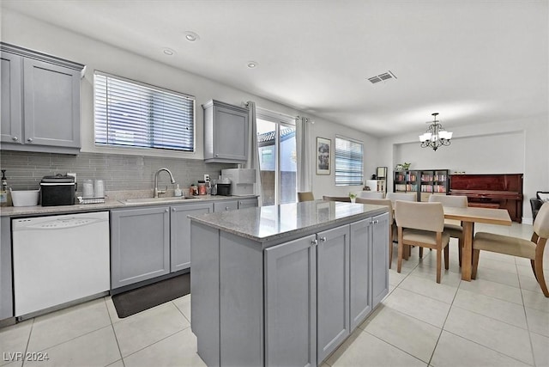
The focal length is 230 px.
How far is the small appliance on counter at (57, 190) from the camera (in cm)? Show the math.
Edge pixels: (39, 189), (76, 189)
True size ~ 33.6 cm
Apparent size = 76 - 39 = 37 px
Depth = focal length * true size / apparent size = 230 * 33.6 / 37 = 208.9 cm
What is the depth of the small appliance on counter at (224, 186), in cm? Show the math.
Edge pixels: (222, 177), (222, 195)
True size ~ 27.8 cm
Apparent size = 195 - 177 = 18 px
Depth = focal length * true size / apparent size = 230 * 27.8 / 18 = 355.2 cm
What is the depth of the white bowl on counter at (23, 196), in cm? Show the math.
Edge pixels: (10, 196), (39, 197)
True size ~ 25.8 cm
Apparent size = sqrt((39 - 10)**2 + (197 - 196)**2) = 29 px
Depth = focal length * true size / apparent size = 230 * 25.8 / 29 = 204.6 cm
